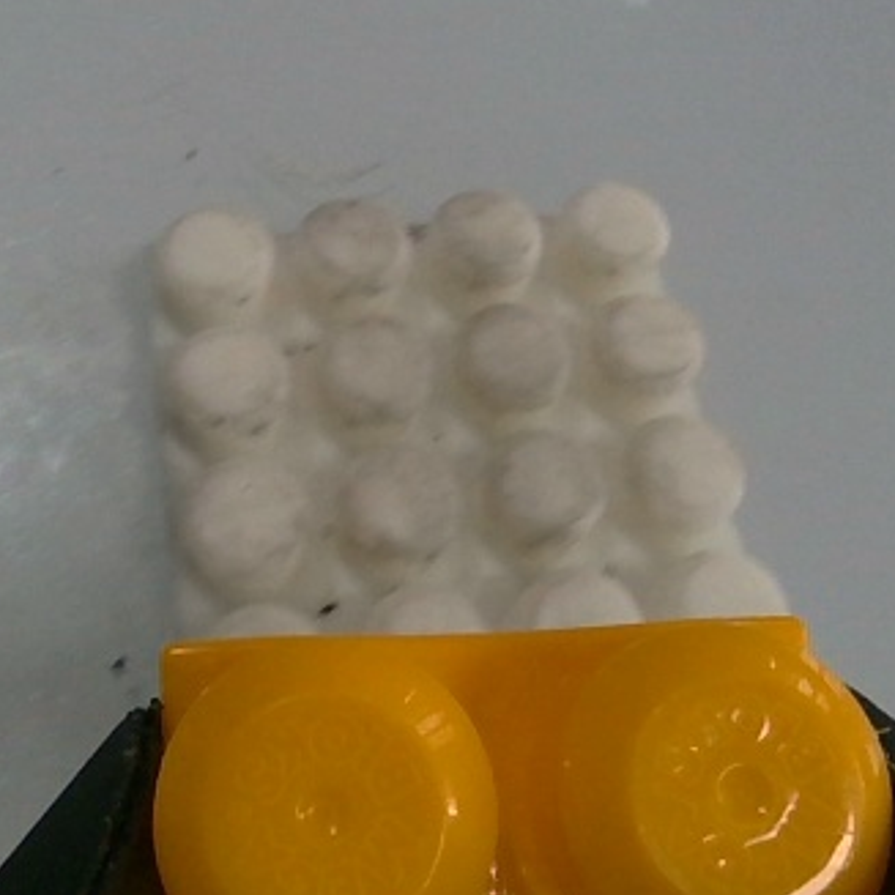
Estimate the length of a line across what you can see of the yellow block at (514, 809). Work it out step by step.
True size ≈ 5.5 cm
Edges: (154, 824), (887, 794)
Size in the image = √((887 - 154)² + (824 - 794)²) = 734 px
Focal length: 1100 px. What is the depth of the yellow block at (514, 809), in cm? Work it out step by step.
Depth = focal length × true size / size in the image = 1100 × 5.5 / 734 = 8.2 cm
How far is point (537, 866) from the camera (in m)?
0.086
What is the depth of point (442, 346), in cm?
22.9
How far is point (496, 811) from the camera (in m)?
0.088
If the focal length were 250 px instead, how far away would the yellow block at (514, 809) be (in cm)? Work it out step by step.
Depth = focal length × true size / size in the image = 250 × 5.5 / 734 = 1.9 cm
